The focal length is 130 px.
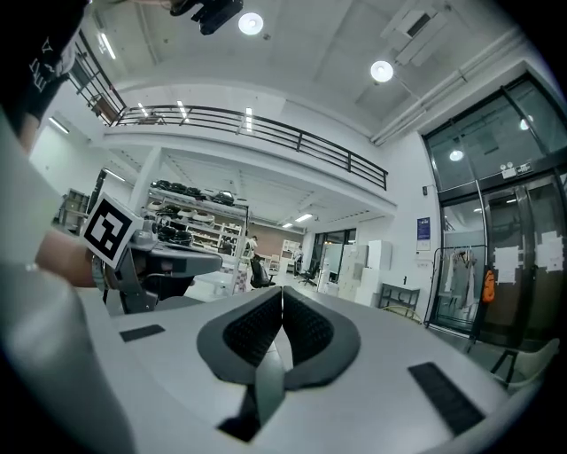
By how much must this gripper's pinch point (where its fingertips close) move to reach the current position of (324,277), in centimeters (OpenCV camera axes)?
(146.4, 190.7, 447.7)

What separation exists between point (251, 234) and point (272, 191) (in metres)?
3.44

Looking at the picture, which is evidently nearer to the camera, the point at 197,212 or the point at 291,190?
the point at 197,212

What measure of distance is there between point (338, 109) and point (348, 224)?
370.8cm

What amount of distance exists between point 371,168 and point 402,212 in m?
1.41

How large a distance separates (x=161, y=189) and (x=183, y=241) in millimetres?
1044

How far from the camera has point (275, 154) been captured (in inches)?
84.65

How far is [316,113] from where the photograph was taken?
10.193 ft

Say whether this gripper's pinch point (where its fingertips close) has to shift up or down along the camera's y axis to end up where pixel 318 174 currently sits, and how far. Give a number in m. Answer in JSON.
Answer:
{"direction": "up", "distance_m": 0.963}

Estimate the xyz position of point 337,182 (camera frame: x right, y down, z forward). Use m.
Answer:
(1.033, -0.800, 2.440)

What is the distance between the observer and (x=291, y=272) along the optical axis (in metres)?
6.46

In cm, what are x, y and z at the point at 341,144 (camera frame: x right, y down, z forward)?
(148.0, -204.5, 305.1)

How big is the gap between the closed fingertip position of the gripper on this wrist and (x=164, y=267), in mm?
140

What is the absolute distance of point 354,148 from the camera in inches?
124.30

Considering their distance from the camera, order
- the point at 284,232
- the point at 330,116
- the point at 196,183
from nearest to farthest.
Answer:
the point at 330,116, the point at 196,183, the point at 284,232

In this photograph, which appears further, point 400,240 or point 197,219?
point 400,240

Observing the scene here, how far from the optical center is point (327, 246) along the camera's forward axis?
5670 millimetres

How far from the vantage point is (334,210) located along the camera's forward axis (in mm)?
4165

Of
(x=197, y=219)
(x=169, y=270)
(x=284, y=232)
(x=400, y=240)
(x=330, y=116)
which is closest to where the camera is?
(x=169, y=270)

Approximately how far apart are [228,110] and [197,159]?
134.0 cm

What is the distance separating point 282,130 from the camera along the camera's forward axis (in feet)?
8.41

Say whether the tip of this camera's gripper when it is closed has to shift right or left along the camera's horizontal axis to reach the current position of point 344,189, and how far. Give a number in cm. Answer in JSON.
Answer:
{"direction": "right", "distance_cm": 117.1}

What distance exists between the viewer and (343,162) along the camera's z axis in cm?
282.9

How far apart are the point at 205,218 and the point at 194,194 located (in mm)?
469

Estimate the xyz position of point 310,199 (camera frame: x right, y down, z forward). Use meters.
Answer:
(0.677, -0.640, 3.449)

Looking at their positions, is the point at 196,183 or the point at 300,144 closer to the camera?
the point at 300,144

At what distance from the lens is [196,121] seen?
2144mm
